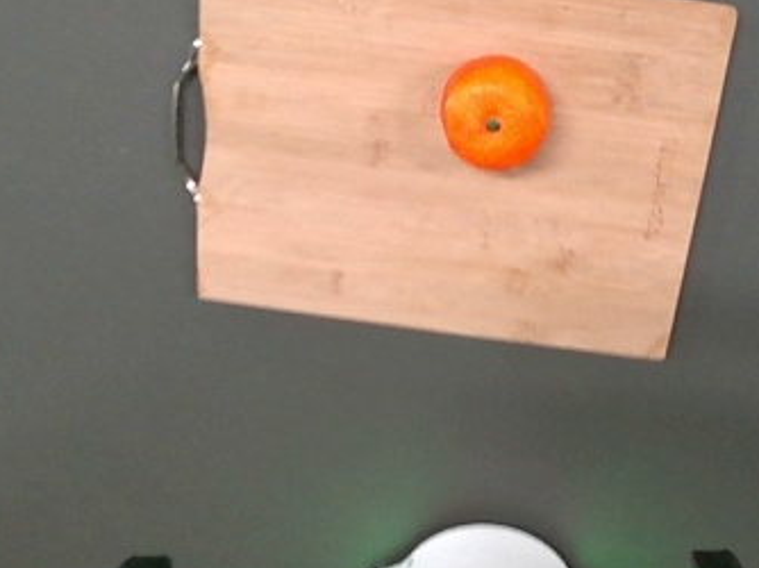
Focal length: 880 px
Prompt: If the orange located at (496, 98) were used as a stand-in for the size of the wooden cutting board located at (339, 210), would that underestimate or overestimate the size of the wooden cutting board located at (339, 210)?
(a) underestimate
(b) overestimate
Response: a

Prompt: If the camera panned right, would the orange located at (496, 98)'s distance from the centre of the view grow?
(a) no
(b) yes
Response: a

